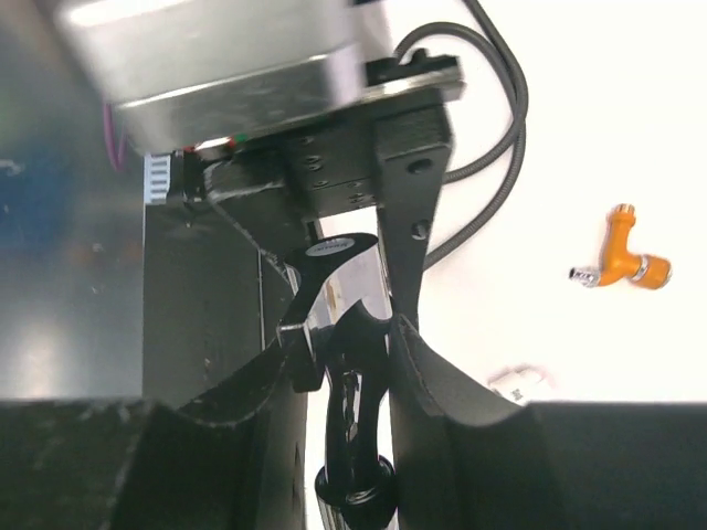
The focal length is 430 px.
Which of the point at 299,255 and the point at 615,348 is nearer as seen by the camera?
the point at 299,255

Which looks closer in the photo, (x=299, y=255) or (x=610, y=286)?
(x=299, y=255)

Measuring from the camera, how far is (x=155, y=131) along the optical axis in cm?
7.2

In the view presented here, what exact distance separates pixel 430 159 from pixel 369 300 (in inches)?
1.93

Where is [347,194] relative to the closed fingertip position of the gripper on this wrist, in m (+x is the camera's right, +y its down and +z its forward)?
(-0.001, -0.044, 0.000)

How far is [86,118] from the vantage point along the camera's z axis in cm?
51.0

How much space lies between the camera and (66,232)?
0.483 metres

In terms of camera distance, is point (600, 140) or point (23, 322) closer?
point (23, 322)

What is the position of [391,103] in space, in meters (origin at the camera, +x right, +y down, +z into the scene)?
(0.010, -0.045, 0.115)

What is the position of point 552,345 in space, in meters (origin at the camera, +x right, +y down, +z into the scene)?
(0.230, 0.087, 0.498)

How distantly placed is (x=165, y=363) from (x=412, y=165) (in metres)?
0.425

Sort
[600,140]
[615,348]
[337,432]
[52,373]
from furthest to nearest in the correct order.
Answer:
1. [600,140]
2. [615,348]
3. [52,373]
4. [337,432]

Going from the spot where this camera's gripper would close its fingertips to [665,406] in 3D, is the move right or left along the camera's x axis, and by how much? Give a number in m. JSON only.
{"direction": "right", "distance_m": 0.026}

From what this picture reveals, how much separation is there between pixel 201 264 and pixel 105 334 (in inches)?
4.96

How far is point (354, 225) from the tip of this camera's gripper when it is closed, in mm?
370

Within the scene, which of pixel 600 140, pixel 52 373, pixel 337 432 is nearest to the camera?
pixel 337 432

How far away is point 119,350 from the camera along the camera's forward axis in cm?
46.3

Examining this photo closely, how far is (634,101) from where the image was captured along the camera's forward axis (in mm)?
564

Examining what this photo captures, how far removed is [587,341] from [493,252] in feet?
0.494

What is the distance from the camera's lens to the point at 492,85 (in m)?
0.555

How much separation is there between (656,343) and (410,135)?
53.4 cm

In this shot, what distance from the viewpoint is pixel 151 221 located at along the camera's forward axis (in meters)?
0.489

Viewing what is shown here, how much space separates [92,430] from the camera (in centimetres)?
3.3

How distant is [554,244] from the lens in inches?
20.49

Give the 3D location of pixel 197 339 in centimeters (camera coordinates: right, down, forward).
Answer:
(-17.2, 7.6, 46.9)

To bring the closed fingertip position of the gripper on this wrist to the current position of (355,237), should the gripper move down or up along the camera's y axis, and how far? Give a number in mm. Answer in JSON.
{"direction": "up", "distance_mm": 29}

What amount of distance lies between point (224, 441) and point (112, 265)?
50.5cm
